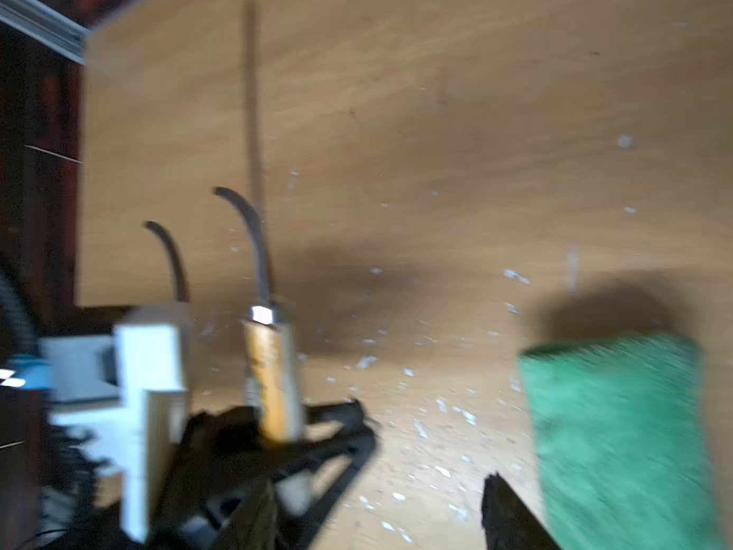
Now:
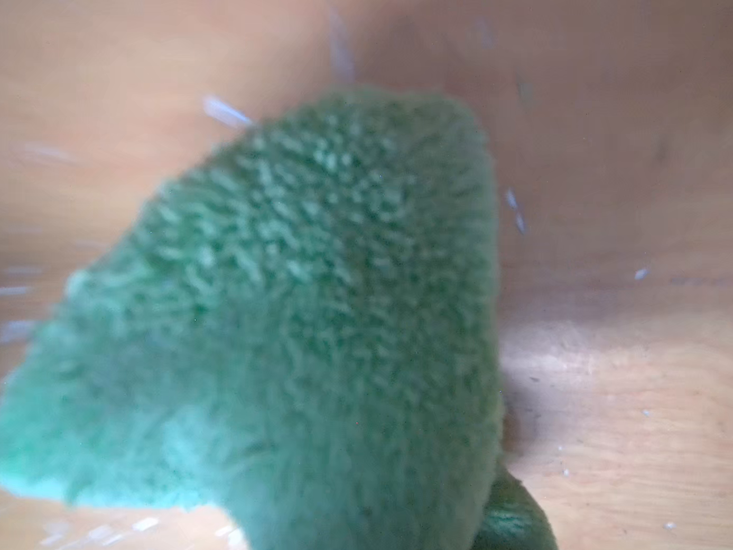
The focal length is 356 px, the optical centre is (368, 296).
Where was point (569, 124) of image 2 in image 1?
[681, 290]
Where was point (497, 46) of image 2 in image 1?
[642, 257]
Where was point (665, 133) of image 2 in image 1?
[732, 297]
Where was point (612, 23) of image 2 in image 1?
[697, 253]
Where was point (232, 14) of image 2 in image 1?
[513, 236]
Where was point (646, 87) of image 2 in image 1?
[719, 278]
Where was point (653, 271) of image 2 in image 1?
out of view
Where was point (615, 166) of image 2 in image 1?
[708, 310]
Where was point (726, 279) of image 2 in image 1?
out of view
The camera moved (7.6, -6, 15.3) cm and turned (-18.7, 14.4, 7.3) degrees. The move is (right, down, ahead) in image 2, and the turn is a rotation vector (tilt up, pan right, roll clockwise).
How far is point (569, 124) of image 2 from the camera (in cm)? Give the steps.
In image 1: (681, 290)
Lens distortion: small, but non-square pixels can throw off triangulation
Estimated depth ≈ 10.3 cm
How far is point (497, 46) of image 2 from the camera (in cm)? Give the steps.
In image 1: (642, 257)
Lens distortion: small, but non-square pixels can throw off triangulation
Estimated depth ≈ 10.1 cm
